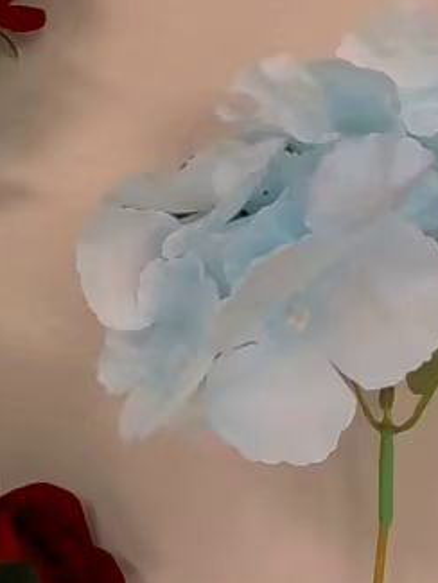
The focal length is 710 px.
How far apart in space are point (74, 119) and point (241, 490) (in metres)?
0.15

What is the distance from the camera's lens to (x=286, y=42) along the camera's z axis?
251 mm

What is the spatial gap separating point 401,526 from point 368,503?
0.01 m

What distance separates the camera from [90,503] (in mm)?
278

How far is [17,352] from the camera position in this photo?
0.940ft

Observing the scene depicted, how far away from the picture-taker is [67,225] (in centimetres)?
27.9

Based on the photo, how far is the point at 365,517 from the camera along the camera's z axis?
0.808 ft

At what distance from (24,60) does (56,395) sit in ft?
0.44

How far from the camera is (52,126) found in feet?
0.92

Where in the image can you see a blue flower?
(338, 232)

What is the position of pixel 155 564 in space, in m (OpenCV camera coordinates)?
(-0.023, 0.100, 0.271)

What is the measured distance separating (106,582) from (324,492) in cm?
7.7

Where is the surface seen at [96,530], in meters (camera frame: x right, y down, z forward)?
(-0.046, 0.089, 0.278)

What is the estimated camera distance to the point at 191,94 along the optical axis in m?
0.26

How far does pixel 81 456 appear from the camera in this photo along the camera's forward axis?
279mm
